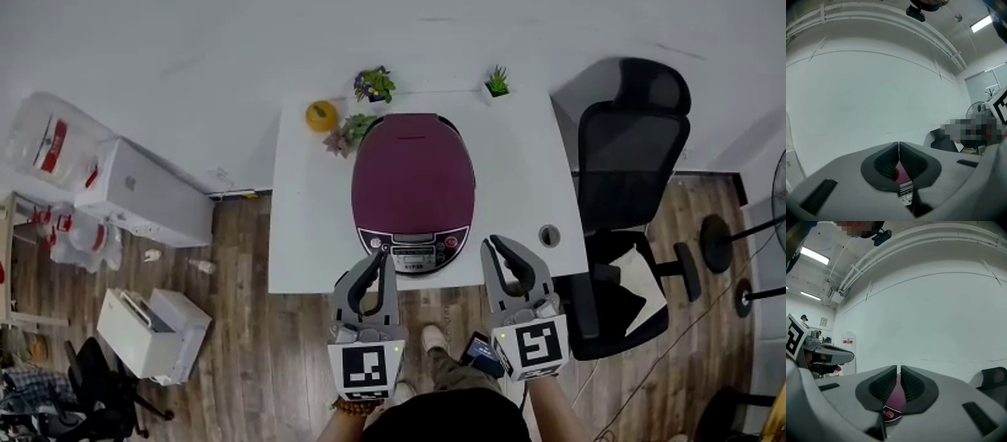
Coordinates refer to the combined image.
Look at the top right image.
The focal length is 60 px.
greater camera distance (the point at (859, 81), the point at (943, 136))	The point at (943, 136)
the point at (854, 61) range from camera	64 cm
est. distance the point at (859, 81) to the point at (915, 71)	87 cm
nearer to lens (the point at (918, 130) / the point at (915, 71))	The point at (918, 130)
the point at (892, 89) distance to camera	77 cm
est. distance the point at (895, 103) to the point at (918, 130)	46 cm
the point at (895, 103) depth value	76 cm
